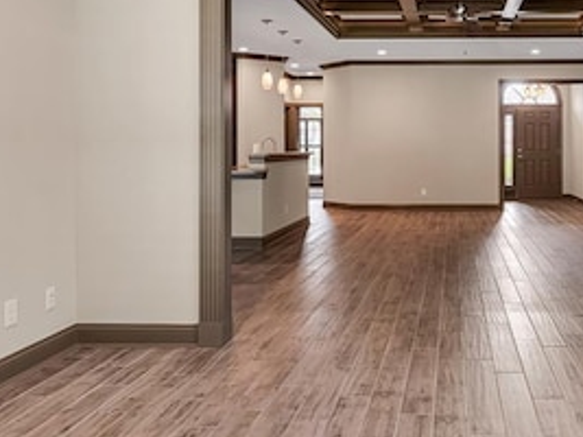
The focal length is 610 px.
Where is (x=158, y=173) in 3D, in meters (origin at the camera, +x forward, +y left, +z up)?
(3.93, 0.75, 0.29)

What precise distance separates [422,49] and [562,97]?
4565 mm

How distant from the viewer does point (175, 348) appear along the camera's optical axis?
157 inches

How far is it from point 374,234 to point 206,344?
14.7 ft

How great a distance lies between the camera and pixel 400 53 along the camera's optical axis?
943 cm

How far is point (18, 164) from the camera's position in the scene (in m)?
3.56

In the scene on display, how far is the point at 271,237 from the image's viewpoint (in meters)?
7.57

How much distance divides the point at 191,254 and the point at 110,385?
84 centimetres

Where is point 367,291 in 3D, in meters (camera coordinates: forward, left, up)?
(5.07, -0.66, -0.58)

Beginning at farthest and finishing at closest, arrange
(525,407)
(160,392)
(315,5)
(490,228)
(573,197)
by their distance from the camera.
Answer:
1. (573,197)
2. (490,228)
3. (315,5)
4. (160,392)
5. (525,407)

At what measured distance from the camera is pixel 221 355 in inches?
150

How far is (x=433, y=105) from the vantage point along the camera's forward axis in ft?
33.4

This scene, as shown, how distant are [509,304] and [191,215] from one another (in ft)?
7.70

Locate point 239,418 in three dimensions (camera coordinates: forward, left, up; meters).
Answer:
(2.94, 0.19, -0.86)

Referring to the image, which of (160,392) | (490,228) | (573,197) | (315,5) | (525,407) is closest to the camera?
(525,407)

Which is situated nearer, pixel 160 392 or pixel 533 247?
pixel 160 392

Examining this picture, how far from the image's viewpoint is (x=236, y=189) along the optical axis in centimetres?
714

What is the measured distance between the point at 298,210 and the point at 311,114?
8537mm

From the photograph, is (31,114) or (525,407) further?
(31,114)

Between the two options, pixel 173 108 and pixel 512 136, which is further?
pixel 512 136

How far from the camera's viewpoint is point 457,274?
18.1ft

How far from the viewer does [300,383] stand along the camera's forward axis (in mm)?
3270

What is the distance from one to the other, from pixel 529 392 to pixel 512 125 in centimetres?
1013
